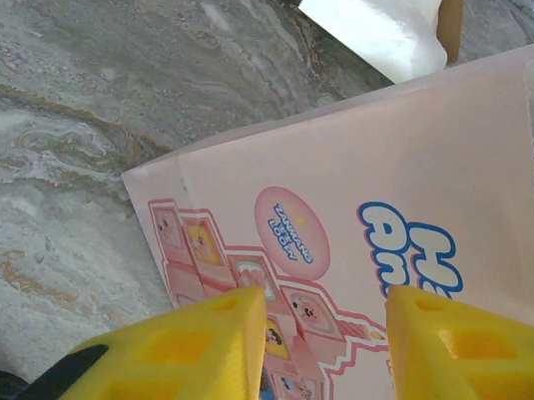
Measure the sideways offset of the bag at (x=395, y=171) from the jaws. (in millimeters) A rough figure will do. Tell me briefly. Around 22 mm to the right.
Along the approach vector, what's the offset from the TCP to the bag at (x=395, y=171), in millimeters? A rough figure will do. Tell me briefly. Roughly 42 mm ahead of the tips.
